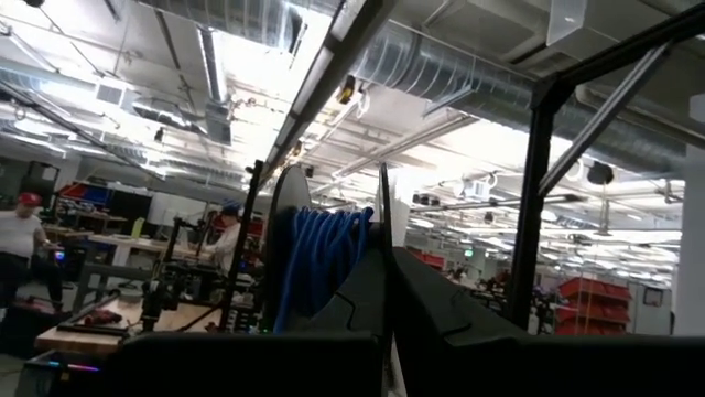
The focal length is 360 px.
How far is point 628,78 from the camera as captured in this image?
1.828 ft

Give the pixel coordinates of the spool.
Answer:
[383,221]

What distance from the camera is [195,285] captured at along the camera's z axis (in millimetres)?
2909

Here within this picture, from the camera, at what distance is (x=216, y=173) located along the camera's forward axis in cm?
569.0

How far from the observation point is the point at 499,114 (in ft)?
9.672

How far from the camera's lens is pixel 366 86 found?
3599mm

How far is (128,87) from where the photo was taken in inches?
181.61

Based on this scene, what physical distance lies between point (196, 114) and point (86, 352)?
3967mm

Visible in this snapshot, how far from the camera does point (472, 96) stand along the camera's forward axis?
2769 mm

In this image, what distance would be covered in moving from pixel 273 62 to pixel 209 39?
63.7cm

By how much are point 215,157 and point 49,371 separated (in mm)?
4168

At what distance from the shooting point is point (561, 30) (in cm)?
179.7

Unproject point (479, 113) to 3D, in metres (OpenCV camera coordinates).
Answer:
(1.039, -0.734, 2.956)

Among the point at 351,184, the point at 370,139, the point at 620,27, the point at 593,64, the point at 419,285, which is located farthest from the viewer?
the point at 351,184

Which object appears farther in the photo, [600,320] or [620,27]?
[600,320]

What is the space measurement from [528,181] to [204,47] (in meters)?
3.104

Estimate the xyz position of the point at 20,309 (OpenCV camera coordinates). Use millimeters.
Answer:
(-2683, 866, 2836)

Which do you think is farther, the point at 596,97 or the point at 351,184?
the point at 351,184
